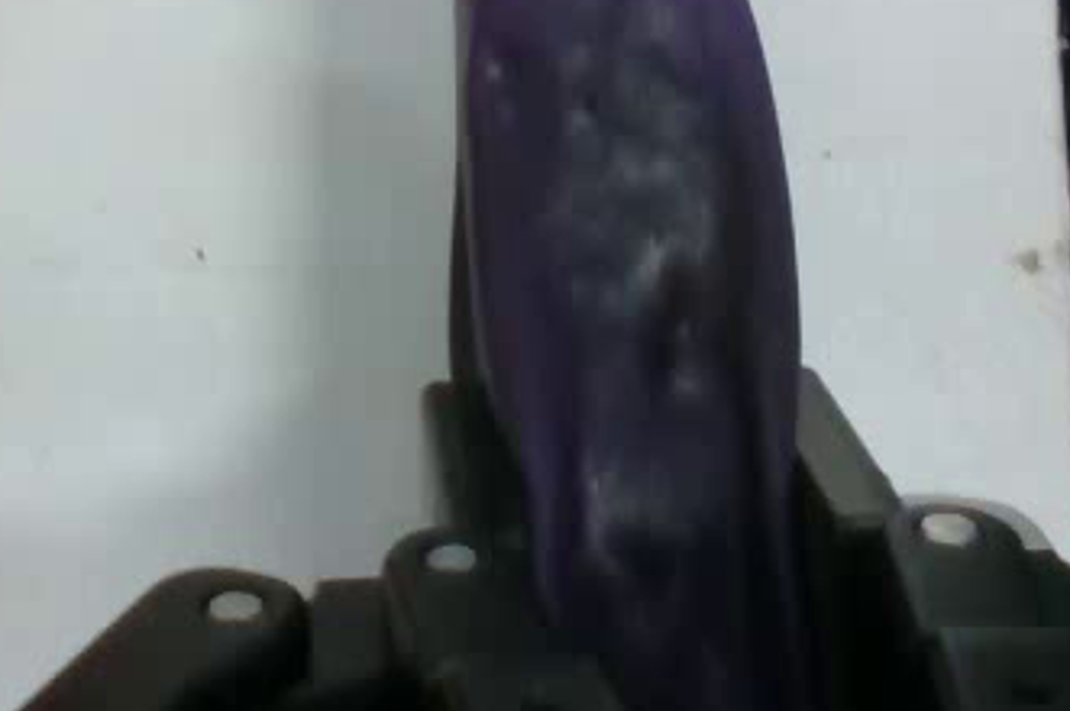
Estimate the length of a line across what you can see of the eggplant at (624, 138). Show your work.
True size: about 2.7 cm
Endpoints: (460, 150), (776, 127)
Size in the image = sqrt((776 - 460)^2 + (150 - 127)^2) = 317 px
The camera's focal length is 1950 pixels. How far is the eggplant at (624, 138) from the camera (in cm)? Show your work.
Depth = focal length * true size / size in the image = 1950 * 2.7 / 317 = 16.6 cm
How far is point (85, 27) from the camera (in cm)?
22.6
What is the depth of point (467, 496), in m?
0.17
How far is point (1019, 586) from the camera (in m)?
0.14
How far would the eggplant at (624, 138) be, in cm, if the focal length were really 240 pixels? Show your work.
Depth = focal length * true size / size in the image = 240 * 2.7 / 317 = 2.0 cm
